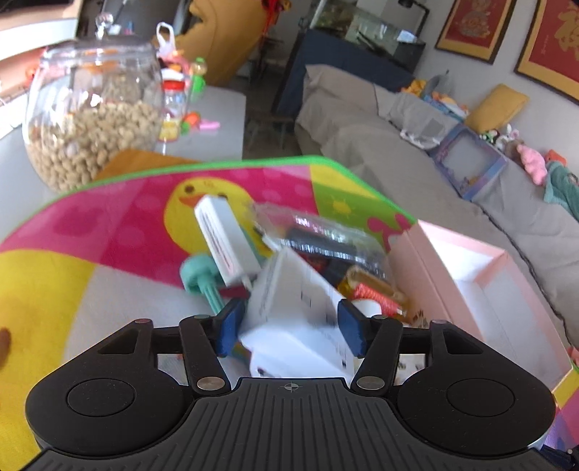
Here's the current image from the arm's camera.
Q1. Which one is more distant from the lens: the surface at (407, 364) or the surface at (384, 79)? Answer in a sentence.
A1. I'd go with the surface at (384, 79).

Q2. Which one is more distant from the lens: the surface at (99, 116) or the surface at (393, 185)? Answer in a sentence.
A2. I'd go with the surface at (393, 185).

Q3. Which one is more distant from the lens: the surface at (191, 292) or the surface at (394, 101)? Answer in a sentence.
A3. I'd go with the surface at (394, 101).

Q4. How far is the surface at (83, 244) from where the picture was taken? In centimeters, please. Tell me briefly.
A4. Somewhere near 16.3 centimetres.

